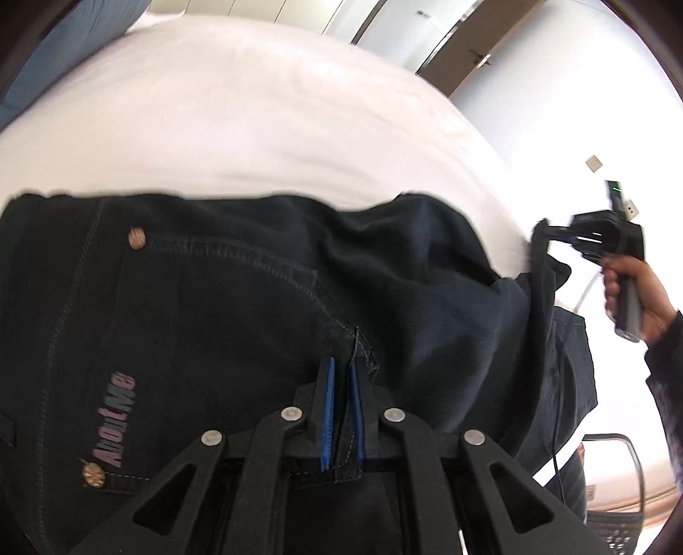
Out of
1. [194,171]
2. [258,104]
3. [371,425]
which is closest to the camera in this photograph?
[371,425]

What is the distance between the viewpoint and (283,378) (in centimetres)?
12.2

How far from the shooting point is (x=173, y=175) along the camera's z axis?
18.9cm

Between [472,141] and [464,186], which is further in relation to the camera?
[472,141]

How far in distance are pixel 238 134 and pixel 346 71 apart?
19.29 inches

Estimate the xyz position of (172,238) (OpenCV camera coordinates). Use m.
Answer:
(-0.100, -0.034, 0.133)

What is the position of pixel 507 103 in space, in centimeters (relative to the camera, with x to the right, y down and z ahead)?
(122.5, -139.9, 124.7)

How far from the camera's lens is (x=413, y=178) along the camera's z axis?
0.335 m

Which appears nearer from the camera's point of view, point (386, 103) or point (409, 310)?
point (409, 310)

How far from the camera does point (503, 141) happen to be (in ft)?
4.449

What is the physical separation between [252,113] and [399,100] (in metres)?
0.452

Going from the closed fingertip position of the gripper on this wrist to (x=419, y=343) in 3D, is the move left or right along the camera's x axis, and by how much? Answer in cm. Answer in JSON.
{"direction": "right", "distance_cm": 4.6}

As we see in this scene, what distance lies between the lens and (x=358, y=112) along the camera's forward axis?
38.4 centimetres

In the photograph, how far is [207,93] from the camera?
10.24 inches

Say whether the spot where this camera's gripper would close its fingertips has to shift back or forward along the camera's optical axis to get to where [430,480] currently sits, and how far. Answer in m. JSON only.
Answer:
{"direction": "back", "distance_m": 0.080}

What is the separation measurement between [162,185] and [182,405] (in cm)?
18.8

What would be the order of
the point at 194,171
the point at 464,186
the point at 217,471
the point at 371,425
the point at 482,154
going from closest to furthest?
the point at 217,471 < the point at 371,425 < the point at 194,171 < the point at 464,186 < the point at 482,154

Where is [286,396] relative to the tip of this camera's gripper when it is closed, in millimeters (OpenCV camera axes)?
(-25, 13, -13)

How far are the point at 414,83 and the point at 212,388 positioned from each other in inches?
47.58

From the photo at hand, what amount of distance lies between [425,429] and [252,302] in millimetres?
103

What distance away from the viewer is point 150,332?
10.9cm

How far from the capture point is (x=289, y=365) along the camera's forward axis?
0.414 ft

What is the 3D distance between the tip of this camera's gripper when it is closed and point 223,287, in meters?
0.073

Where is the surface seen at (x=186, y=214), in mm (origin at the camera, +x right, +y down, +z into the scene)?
(-95, -50, 139)

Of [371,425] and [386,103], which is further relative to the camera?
[386,103]

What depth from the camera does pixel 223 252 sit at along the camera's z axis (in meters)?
0.138

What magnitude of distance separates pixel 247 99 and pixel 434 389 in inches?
16.04
